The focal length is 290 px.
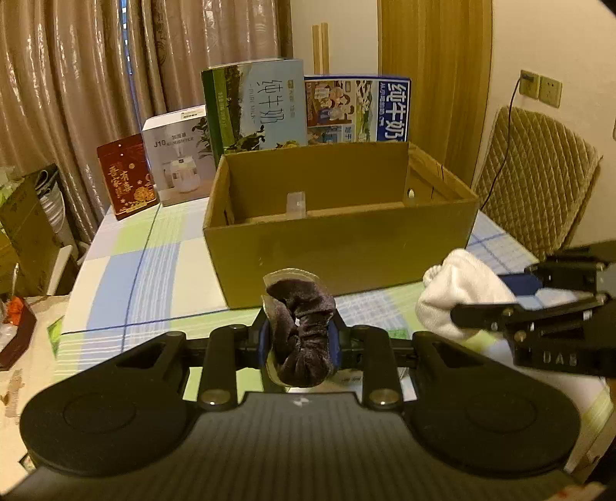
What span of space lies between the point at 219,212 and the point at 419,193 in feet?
1.122

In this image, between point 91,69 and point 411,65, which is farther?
point 91,69

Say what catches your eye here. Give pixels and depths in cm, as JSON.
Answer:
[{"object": "dark velvet scrunchie", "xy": [303, 332], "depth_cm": 13.5}, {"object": "cardboard box", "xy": [338, 246], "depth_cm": 32.2}]

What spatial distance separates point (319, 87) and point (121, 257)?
542mm

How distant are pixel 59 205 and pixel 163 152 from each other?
109.9 cm

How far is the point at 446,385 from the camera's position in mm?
59

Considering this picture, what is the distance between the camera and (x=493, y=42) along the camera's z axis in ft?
2.212

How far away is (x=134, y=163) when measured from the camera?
516 millimetres

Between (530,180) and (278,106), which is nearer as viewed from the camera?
(278,106)

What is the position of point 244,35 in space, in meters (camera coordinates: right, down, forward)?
(-0.288, -1.065, 1.162)

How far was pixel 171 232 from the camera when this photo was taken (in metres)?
0.511

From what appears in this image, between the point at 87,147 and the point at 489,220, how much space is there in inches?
67.68

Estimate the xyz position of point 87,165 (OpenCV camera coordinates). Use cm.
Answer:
(-115.3, -42.8, 119.4)

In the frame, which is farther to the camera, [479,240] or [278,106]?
[278,106]

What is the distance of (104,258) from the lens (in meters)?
0.451

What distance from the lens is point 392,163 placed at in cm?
49.8

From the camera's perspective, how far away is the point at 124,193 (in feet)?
1.742

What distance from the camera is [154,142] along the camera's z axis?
496mm
